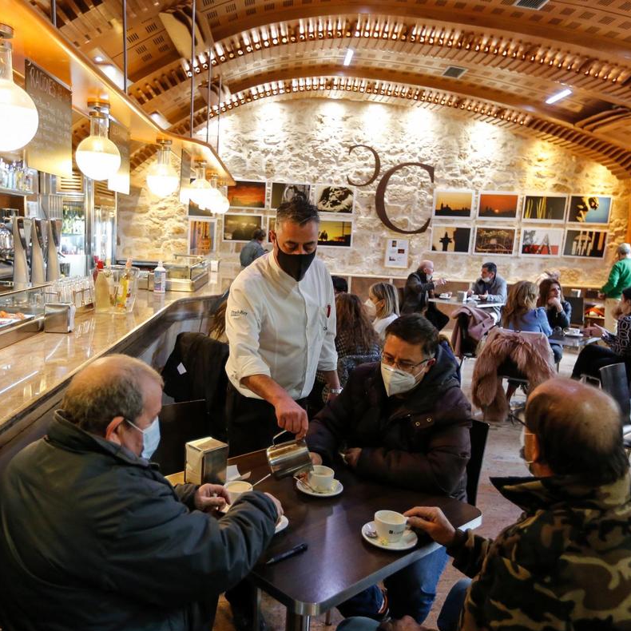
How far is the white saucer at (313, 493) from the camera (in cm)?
207.6
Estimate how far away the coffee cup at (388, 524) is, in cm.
175.6
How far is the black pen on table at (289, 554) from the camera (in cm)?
164.7
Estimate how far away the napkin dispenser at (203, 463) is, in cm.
197.2
